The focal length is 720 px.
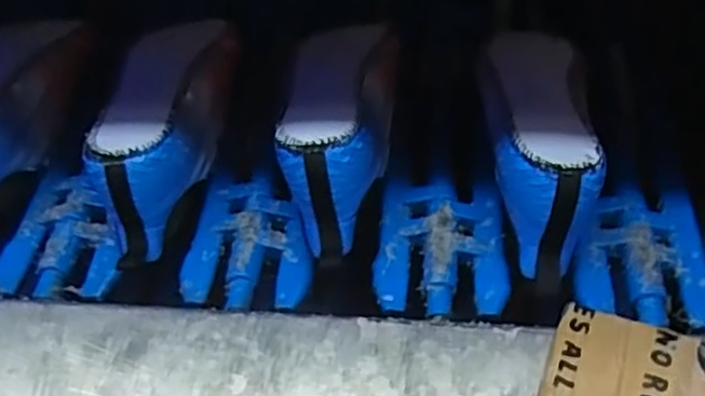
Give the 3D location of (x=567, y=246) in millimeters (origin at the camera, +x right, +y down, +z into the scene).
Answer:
(145, 33, 485)

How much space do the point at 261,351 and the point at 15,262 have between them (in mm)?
226

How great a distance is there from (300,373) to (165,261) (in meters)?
0.160

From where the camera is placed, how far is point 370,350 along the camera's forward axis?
44.3 cm

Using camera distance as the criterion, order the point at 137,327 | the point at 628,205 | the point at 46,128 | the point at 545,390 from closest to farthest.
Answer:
the point at 545,390 → the point at 137,327 → the point at 628,205 → the point at 46,128

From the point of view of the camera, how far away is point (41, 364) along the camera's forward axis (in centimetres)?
45.0

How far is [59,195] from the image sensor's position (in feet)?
1.884

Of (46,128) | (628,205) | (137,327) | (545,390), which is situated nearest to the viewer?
(545,390)

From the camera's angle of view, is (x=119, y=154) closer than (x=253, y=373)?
No

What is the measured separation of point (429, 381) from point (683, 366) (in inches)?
5.85

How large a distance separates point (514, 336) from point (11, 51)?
470 millimetres

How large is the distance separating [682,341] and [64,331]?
385 millimetres

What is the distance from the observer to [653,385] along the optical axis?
412 mm

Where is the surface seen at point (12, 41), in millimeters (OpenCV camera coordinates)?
(-291, -134, 616)

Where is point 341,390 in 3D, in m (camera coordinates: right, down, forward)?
(-0.006, 0.114, 0.427)

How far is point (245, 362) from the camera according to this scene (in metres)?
0.442

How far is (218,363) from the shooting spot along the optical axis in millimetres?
443

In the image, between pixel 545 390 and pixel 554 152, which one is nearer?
pixel 545 390

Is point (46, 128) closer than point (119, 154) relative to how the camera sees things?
No

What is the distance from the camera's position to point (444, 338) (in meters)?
0.447

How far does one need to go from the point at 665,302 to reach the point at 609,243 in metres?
0.057

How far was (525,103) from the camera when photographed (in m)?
0.511

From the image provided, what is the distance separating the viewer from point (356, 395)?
0.425 metres
